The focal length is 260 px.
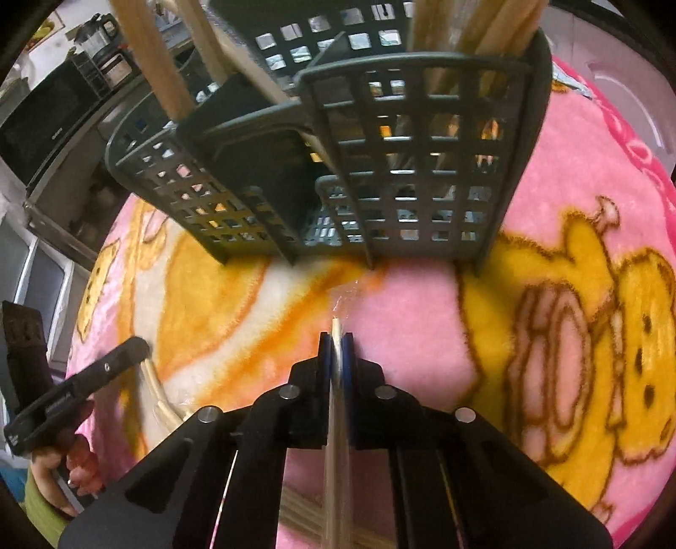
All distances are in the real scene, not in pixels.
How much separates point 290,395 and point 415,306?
2.97 inches

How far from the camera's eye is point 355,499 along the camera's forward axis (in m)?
0.09

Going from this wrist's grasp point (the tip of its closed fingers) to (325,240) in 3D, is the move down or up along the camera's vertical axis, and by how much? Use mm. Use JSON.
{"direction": "up", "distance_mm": 56}

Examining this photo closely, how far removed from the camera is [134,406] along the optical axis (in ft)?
0.49

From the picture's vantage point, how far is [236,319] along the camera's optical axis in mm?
152

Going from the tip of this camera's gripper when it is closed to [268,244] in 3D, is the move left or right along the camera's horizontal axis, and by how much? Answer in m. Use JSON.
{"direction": "left", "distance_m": 0.040}

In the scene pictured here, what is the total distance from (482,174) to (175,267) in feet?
0.74

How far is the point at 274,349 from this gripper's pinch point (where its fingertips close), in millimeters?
35

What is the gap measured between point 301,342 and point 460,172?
0.11 metres

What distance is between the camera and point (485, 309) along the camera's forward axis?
0.11 meters

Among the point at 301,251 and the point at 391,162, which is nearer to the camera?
the point at 391,162

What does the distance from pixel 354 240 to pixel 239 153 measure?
0.07 metres

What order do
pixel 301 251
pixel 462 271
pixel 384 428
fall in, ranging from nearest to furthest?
1. pixel 384 428
2. pixel 462 271
3. pixel 301 251

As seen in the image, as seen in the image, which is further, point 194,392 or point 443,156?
point 194,392

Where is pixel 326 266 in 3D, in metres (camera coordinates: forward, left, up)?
(0.148, 0.005, 0.006)

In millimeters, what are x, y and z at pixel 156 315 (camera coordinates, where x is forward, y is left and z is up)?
(179, 150, -32)

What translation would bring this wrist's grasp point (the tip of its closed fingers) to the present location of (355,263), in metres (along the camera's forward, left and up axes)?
(0.014, -0.010, 0.044)

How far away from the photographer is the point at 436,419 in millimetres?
68

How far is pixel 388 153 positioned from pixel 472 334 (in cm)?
8.9

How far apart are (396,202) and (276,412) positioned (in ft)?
0.27

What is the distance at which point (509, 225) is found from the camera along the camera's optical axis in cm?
12.4

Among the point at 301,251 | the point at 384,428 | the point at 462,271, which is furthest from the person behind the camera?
the point at 301,251

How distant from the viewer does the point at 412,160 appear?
7.2 centimetres

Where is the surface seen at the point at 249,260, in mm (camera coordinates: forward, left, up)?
(168, 58, 11)

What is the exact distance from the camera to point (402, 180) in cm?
8.2

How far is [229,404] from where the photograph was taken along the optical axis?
5.07 inches

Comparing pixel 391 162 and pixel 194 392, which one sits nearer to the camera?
pixel 391 162
